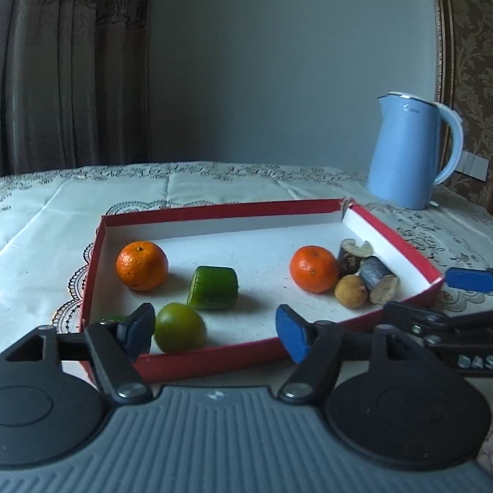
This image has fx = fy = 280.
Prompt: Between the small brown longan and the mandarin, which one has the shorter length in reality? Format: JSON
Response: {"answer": "small brown longan"}

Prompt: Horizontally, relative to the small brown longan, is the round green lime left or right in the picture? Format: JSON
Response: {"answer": "left"}

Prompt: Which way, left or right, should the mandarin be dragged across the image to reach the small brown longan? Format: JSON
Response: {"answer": "right"}

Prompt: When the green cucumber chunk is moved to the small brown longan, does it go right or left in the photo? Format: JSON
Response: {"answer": "right"}

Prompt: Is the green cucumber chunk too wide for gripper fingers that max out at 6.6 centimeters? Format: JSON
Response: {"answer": false}

